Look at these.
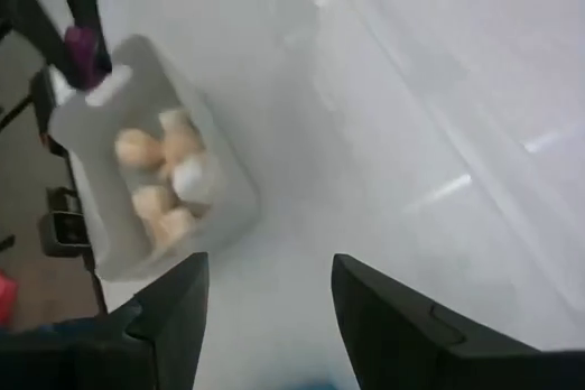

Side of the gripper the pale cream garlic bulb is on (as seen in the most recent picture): left
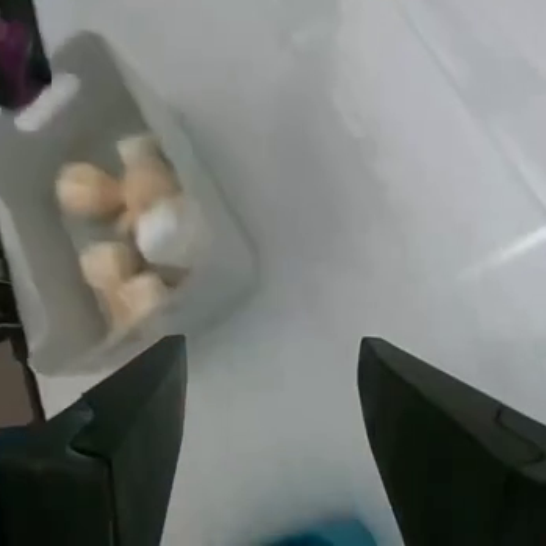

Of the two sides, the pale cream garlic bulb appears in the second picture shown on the left.
